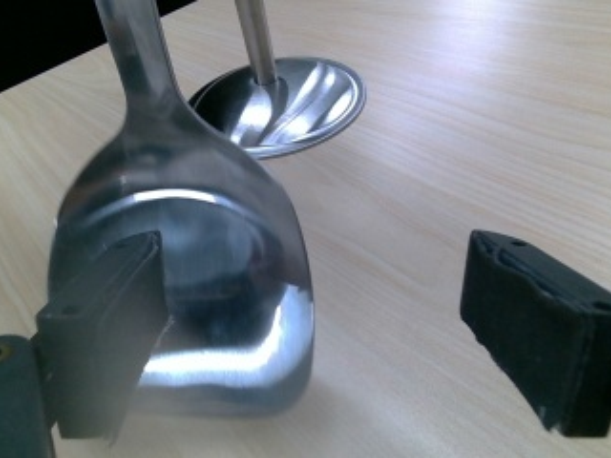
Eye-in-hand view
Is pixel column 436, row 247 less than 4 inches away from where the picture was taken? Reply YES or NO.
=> NO
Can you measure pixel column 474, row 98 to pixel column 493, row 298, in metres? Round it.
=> I'd say 0.25 metres.
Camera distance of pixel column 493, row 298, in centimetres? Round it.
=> Pixel column 493, row 298 sits about 9 centimetres away.
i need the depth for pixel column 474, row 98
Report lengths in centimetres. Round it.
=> Roughly 30 centimetres.
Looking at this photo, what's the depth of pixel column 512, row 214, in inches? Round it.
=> 9 inches from the camera.
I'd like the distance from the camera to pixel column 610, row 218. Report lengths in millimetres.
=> Around 208 millimetres.
